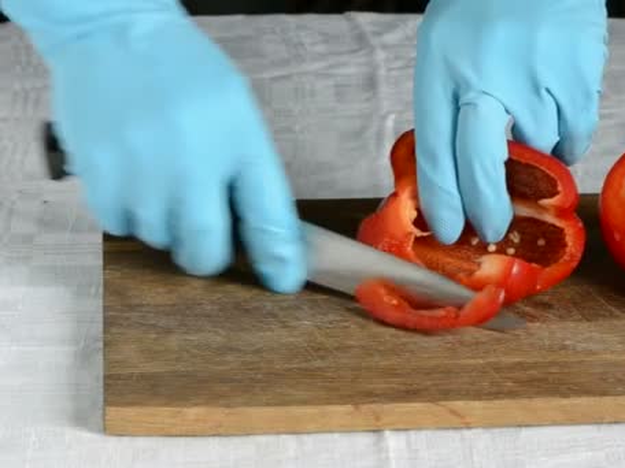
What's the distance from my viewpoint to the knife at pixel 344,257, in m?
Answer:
Approx. 1.057 m
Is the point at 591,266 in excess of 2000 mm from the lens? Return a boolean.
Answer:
False
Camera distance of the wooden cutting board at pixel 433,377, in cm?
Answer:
Approx. 102.2 cm
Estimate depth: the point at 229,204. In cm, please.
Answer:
Approx. 104.9 cm
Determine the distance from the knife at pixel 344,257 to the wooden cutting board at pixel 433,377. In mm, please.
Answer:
Approx. 76 mm
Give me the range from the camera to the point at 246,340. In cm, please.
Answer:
Approx. 103.9 cm
